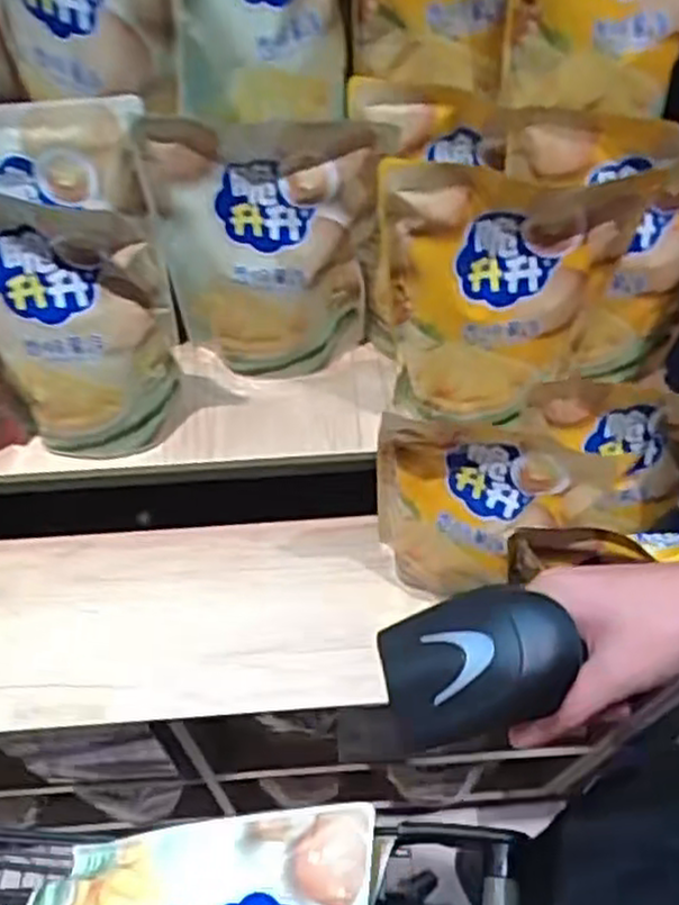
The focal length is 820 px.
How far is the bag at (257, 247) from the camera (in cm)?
70.6
